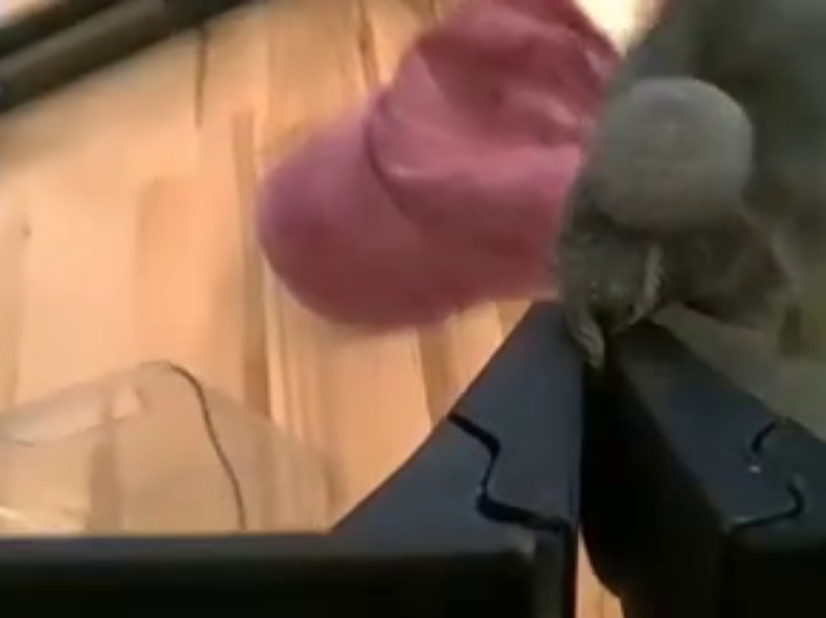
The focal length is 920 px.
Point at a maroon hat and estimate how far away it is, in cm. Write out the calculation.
Location: (411, 206)
Endpoints: (321, 312), (614, 46)
Size in the image = sqrt((614 - 321)^2 + (312 - 46)^2) = 396 px
Real size: about 20.6 cm
Distance = focal length * real size / size in the image = 920 * 20.6 / 396 = 47.9 cm
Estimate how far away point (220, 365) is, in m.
0.509
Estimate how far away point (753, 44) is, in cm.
11.5
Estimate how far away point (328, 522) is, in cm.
44.9
